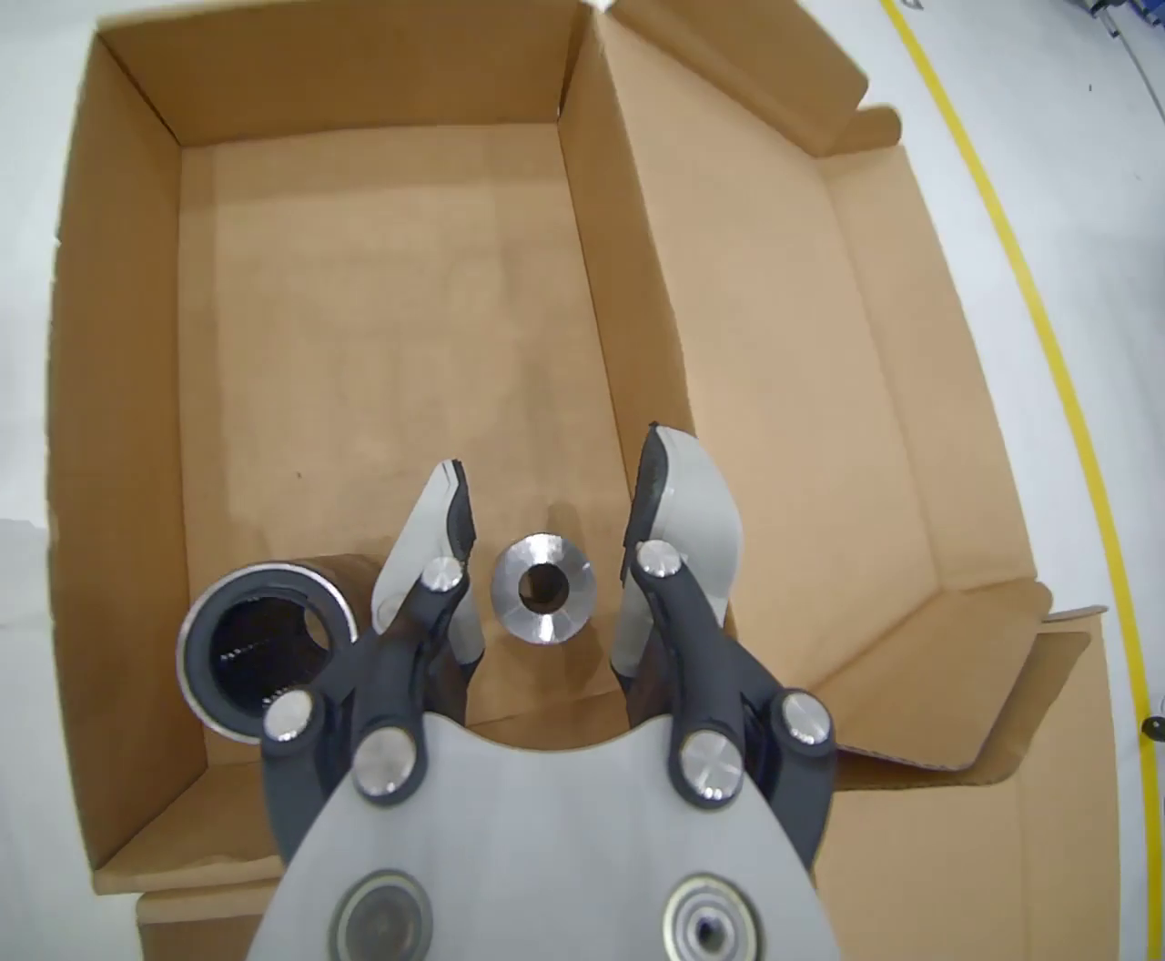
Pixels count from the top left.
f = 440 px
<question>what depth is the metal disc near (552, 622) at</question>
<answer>about 15.4 centimeters</answer>
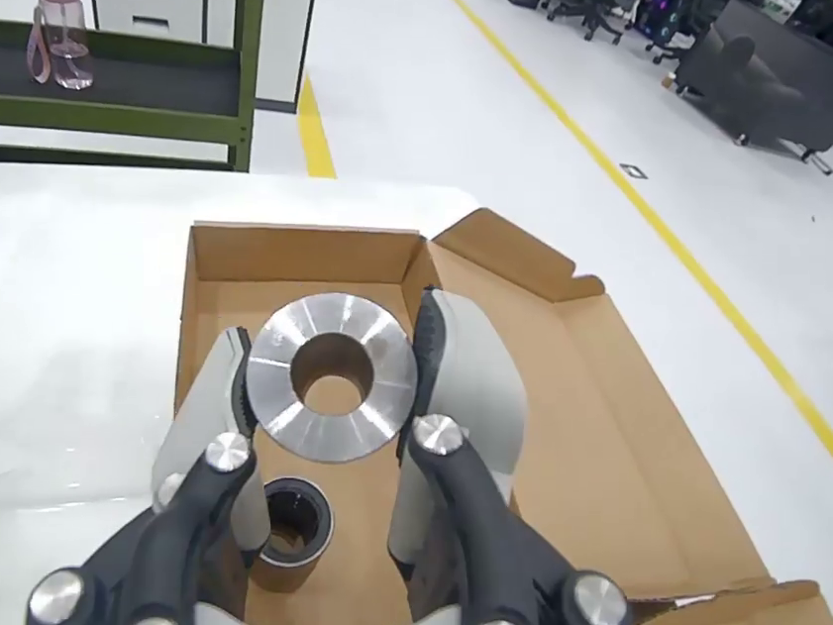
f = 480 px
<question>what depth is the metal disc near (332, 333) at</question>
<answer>about 11.5 centimeters</answer>
